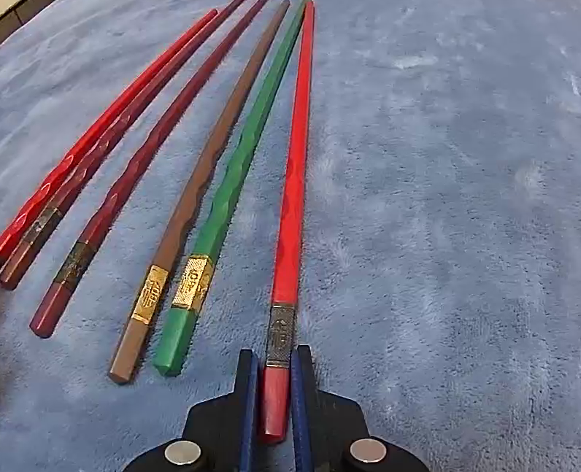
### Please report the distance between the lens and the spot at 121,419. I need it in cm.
12.1 centimetres.

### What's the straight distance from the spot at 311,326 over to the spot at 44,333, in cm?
9.5 centimetres.

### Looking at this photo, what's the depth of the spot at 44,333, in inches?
5.6 inches.

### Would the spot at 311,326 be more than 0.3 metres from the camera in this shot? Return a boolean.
False

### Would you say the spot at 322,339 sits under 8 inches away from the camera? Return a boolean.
True

